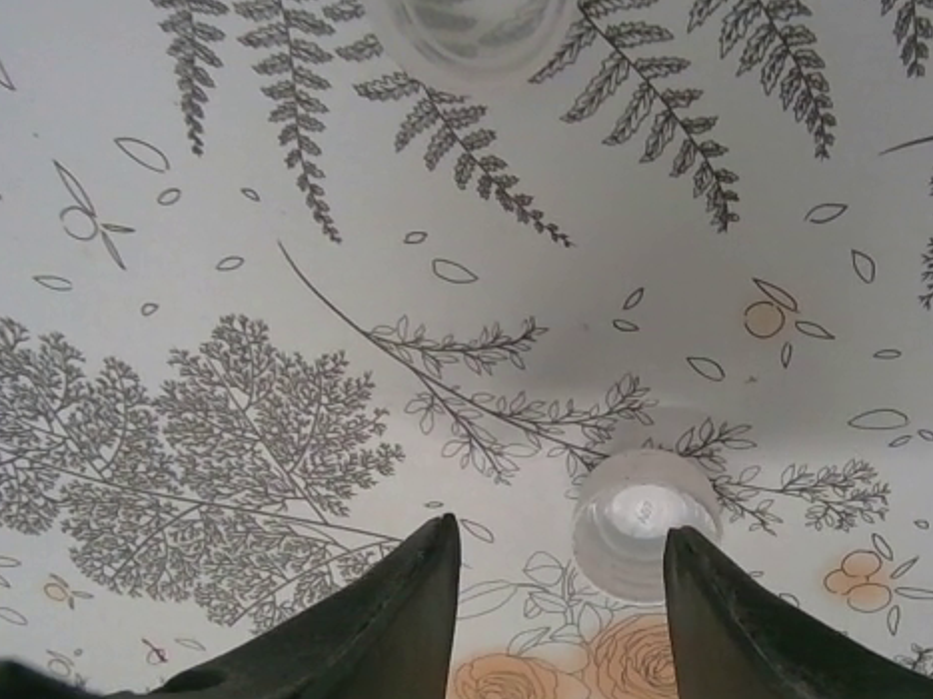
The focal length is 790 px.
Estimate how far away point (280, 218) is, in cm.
14.5
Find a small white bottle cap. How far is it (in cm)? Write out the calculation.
Pixel: (642, 494)
Edge pixels: (589, 580), (692, 462)
Apparent size = √((692 − 589)² + (580 − 462)²) = 157 px
Physical size ≈ 3.4 cm
Depth = focal length × physical size ÷ apparent size = 790 × 3.4 ÷ 157 = 17.1 cm
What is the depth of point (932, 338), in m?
0.145
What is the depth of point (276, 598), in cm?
19.2
